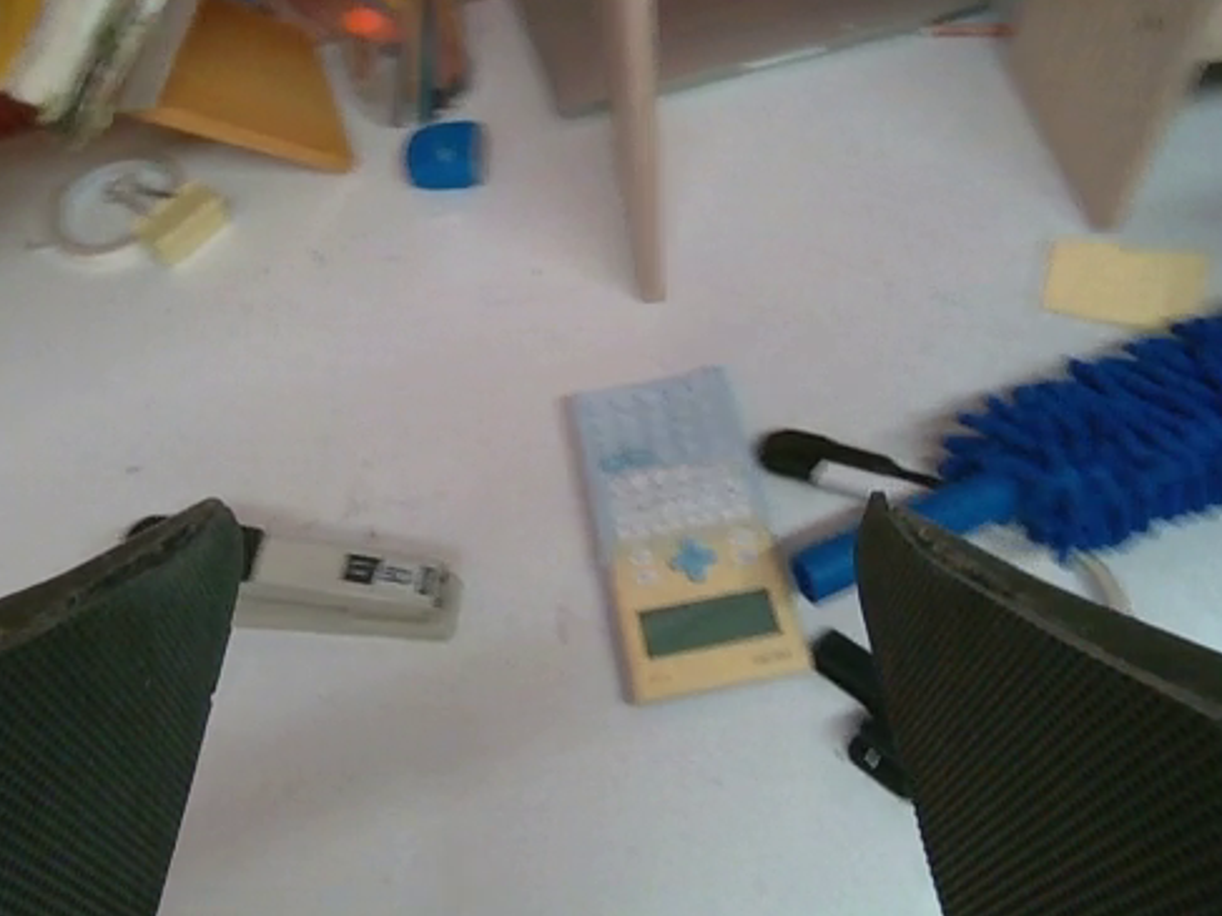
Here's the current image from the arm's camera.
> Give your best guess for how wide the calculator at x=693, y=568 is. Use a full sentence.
A grasp on the calculator at x=693, y=568 requires a jaw opening of about 7.9 cm.
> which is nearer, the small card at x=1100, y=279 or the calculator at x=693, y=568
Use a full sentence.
Of the calculator at x=693, y=568 and the small card at x=1100, y=279, the one nearer the lens is the calculator.
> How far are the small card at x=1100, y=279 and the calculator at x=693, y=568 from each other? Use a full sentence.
The small card at x=1100, y=279 and the calculator at x=693, y=568 sit about 27.6 cm from each other.
